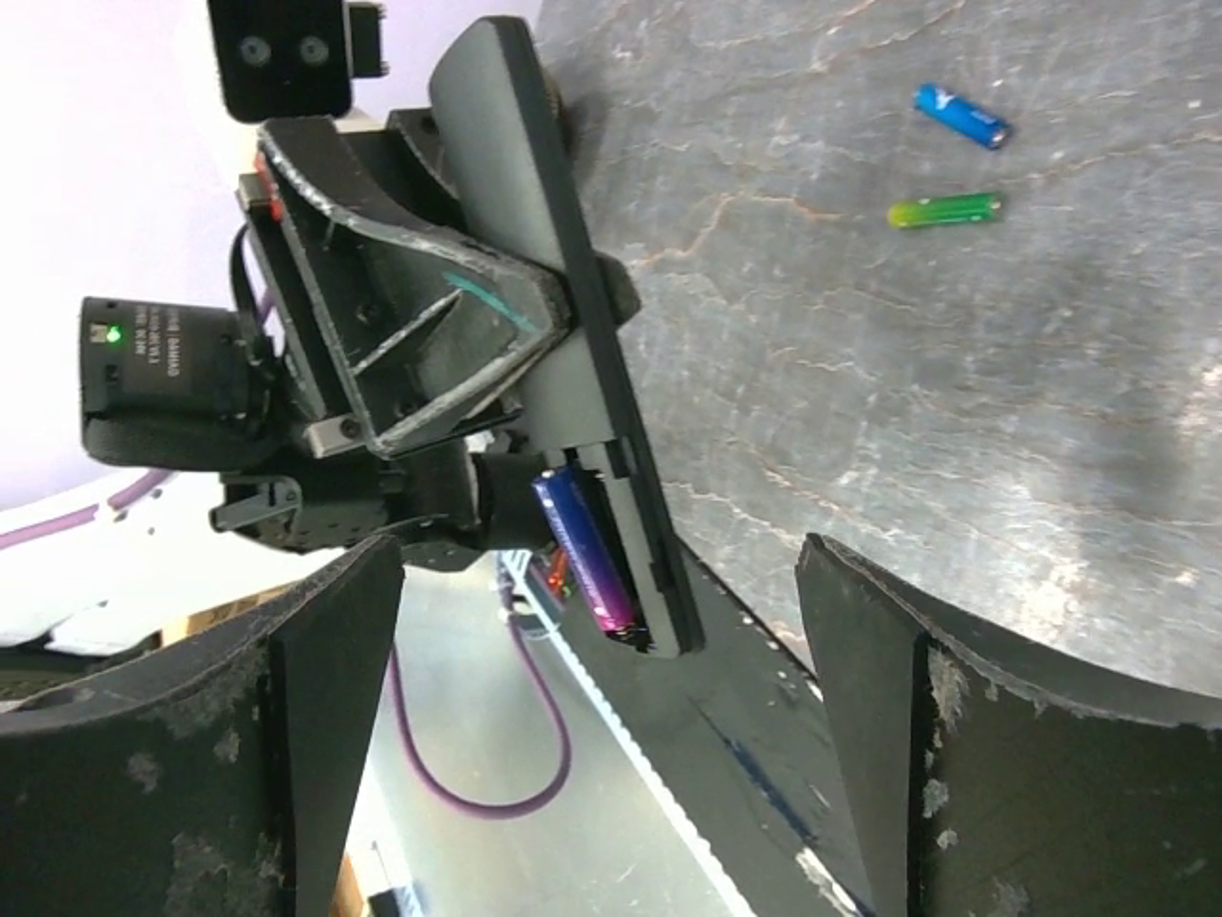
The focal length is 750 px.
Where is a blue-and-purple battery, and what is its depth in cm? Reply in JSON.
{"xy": [558, 488], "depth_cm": 18.2}
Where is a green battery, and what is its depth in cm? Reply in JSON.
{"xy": [965, 209], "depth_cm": 28.1}
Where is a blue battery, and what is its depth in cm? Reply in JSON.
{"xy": [944, 106], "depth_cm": 28.8}
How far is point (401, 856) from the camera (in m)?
0.700
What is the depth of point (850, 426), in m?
0.329
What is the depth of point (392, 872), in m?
0.720
